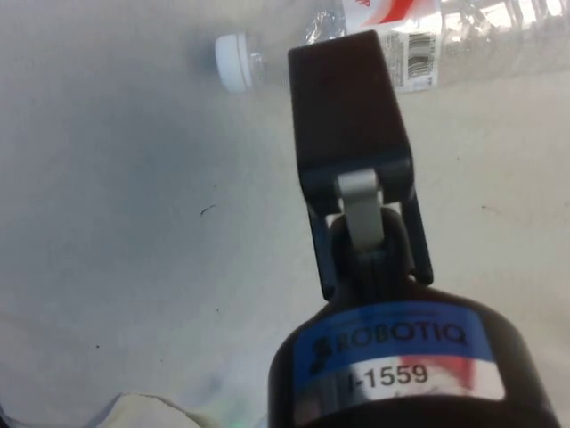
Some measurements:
pixel 200,204 depth from viewpoint ... 16.8 inches
measured depth of pixel 294,298 ... 20.0 inches
pixel 289,236 distance from viewpoint ... 17.9 inches
